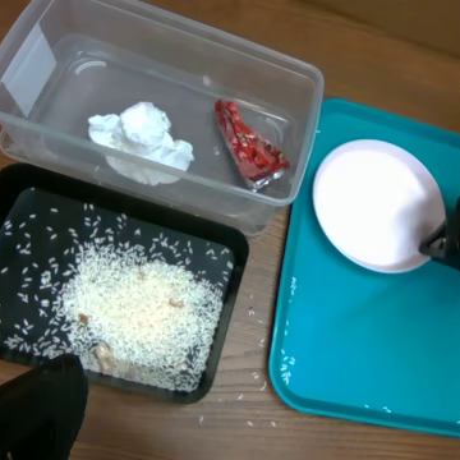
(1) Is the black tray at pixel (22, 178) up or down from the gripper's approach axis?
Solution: Down.
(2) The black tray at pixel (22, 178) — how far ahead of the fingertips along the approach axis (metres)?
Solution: Approx. 0.345 m.
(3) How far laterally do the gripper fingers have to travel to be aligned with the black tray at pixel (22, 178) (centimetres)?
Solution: Left by 28.0 cm.
